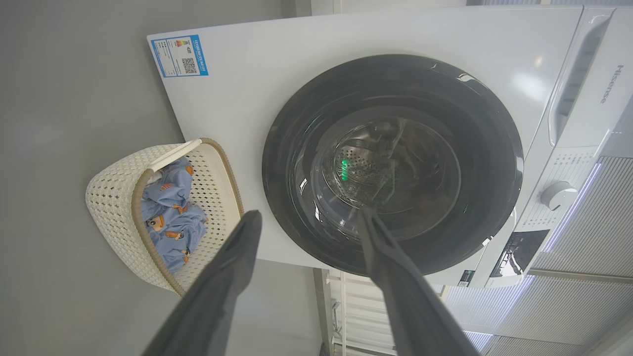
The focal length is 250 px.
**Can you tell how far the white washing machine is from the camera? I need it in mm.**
396

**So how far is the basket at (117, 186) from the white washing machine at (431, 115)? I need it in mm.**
498

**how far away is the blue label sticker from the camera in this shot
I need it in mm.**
442

